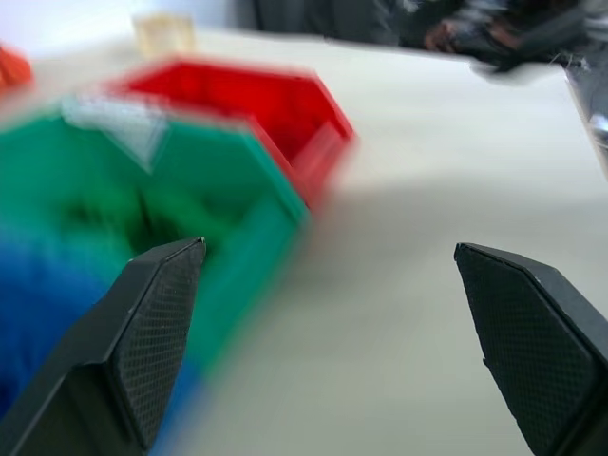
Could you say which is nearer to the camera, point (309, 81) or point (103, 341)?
point (103, 341)

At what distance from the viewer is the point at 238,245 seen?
0.609 ft

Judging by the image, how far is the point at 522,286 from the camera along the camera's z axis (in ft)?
0.24

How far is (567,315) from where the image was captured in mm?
62

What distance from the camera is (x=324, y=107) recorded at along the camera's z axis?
31.1 centimetres

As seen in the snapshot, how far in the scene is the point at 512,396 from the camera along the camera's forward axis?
0.07m

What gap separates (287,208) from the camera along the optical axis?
22.0 centimetres

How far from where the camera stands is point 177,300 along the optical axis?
0.08 meters

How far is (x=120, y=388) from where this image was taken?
5.7 cm

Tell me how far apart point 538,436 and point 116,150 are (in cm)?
26.7

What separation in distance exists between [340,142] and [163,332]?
25.3cm

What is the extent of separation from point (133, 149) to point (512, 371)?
0.25 meters

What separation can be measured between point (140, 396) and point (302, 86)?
11.44 inches

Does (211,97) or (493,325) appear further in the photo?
(211,97)

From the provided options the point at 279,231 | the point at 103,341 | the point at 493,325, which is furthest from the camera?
the point at 279,231

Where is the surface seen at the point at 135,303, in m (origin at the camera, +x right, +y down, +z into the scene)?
(-0.028, 0.013, 0.063)

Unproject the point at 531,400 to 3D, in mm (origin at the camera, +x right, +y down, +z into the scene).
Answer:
(42, 32, 69)

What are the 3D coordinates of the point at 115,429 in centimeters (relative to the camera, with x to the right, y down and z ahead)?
(-3.1, 3.3, 6.1)

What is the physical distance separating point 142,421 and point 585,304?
0.08 meters

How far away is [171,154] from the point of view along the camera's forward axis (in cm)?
23.6

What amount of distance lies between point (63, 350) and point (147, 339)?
1.3cm

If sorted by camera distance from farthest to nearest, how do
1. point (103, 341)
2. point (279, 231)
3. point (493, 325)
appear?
point (279, 231) → point (493, 325) → point (103, 341)

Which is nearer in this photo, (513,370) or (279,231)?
(513,370)
